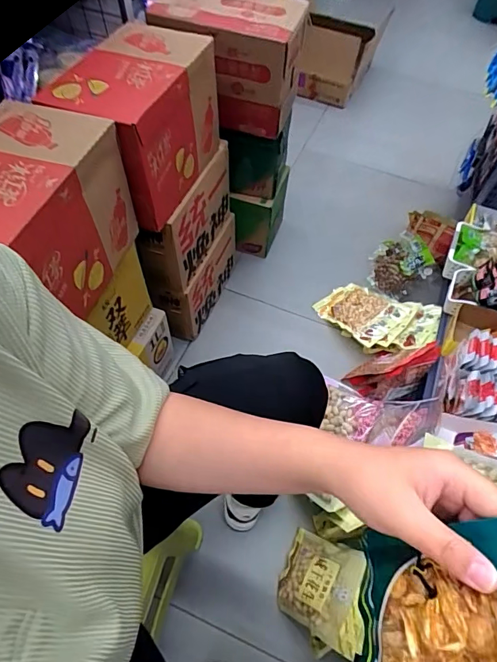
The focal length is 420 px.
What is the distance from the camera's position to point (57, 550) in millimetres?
256

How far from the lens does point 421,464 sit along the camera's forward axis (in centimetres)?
27.0

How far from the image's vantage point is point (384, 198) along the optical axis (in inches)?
64.11

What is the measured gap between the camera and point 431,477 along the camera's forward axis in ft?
0.865

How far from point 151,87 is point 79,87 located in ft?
0.366

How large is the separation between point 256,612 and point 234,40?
1136 millimetres

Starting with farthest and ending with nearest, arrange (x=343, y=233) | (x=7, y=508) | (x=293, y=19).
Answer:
1. (x=343, y=233)
2. (x=293, y=19)
3. (x=7, y=508)

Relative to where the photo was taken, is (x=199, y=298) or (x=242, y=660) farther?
(x=199, y=298)

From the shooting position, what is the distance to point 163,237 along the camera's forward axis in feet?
2.783

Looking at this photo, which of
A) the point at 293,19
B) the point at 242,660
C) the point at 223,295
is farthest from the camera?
the point at 223,295

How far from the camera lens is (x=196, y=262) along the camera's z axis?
3.277 feet

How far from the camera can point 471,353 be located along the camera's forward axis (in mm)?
865

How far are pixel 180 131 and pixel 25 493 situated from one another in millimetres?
659

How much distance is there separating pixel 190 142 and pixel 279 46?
0.274 m

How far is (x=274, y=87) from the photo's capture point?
0.888 metres

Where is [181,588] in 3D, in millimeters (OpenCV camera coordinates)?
(-139, 534, 870)

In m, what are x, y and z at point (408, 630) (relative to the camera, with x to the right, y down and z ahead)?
(0.099, 0.186, 0.260)

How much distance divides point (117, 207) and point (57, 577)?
57.0cm

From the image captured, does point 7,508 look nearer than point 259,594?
Yes

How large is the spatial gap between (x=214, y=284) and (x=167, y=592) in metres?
0.715

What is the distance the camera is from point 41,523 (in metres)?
0.249

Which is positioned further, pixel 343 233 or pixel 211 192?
pixel 343 233

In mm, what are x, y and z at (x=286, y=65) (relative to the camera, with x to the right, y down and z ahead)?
(79, -547, 864)
